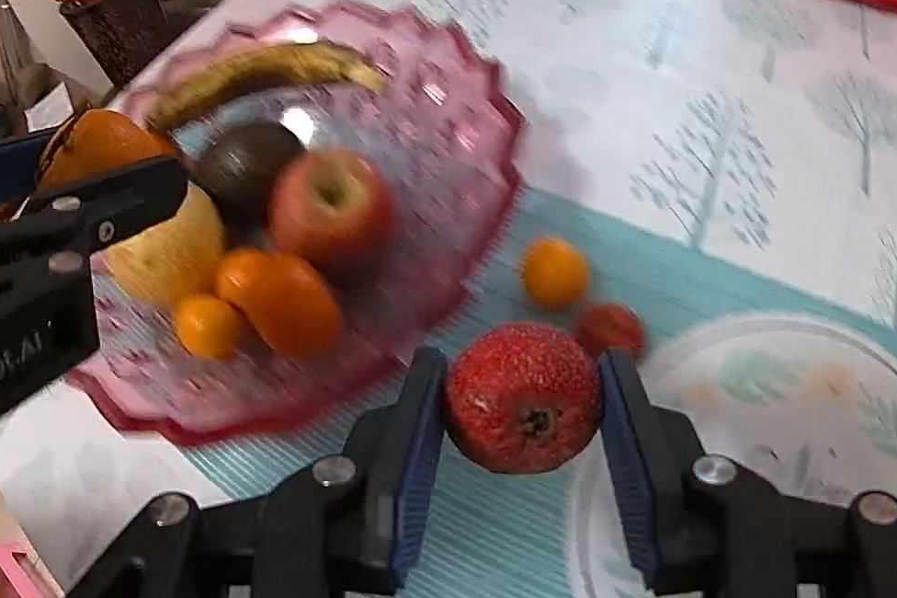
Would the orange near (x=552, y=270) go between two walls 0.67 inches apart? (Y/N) N
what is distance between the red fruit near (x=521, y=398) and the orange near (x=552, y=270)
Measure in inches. 6.2 inches
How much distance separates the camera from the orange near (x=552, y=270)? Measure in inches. 10.2 inches
